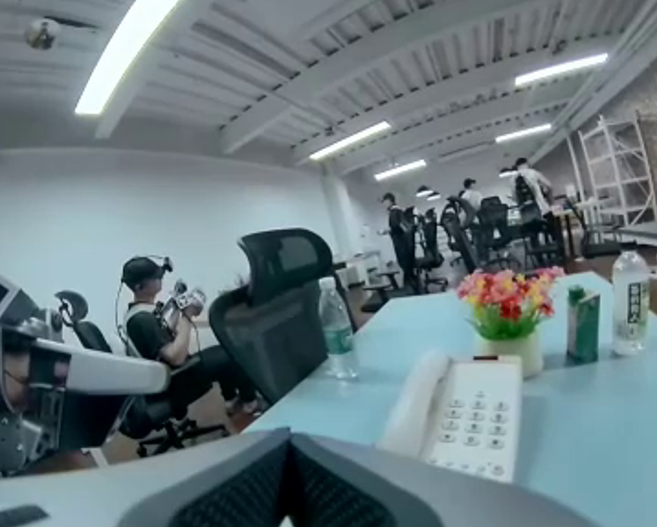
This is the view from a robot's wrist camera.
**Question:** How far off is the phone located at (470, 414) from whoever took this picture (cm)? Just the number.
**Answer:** 30.9

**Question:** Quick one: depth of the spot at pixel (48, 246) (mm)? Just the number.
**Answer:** 1677

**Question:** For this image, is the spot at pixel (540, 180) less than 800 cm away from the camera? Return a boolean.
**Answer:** true

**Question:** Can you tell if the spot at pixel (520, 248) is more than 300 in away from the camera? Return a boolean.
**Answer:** false

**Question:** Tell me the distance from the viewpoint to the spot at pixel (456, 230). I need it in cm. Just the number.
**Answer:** 119.2

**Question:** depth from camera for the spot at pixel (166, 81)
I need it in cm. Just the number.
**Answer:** 223.4

